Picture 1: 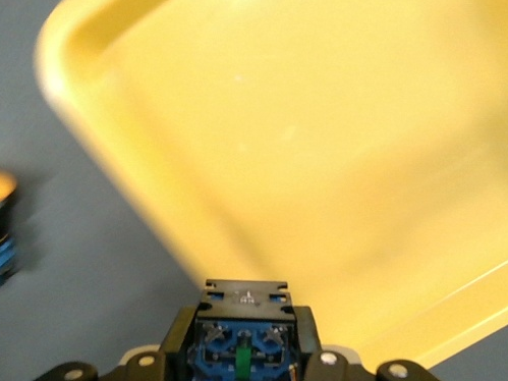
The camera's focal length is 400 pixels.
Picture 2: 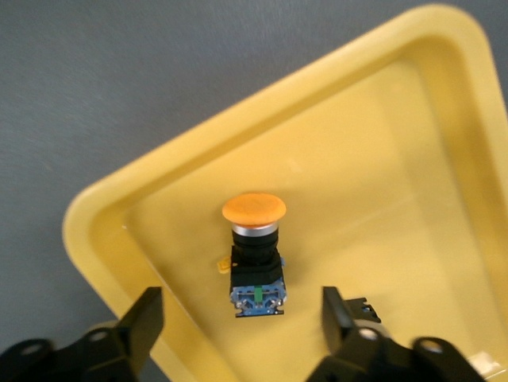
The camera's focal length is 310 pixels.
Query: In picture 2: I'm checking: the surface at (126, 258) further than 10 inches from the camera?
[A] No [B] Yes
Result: [A]
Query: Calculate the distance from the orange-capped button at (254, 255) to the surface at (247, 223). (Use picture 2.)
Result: 0.9 inches
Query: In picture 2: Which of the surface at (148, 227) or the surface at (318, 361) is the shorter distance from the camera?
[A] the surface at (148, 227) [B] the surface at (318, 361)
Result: [A]
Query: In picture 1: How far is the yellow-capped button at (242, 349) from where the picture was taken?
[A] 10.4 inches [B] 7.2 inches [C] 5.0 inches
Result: [C]
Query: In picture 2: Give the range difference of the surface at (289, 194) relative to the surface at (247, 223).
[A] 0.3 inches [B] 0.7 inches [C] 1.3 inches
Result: [C]
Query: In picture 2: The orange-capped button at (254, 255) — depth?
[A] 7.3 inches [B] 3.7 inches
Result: [A]
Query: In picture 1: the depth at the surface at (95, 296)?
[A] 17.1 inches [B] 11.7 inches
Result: [B]
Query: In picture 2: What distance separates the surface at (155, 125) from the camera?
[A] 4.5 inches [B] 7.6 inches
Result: [B]
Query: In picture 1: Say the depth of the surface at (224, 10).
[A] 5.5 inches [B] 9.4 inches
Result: [B]
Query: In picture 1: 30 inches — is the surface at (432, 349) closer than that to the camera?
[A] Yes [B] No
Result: [A]
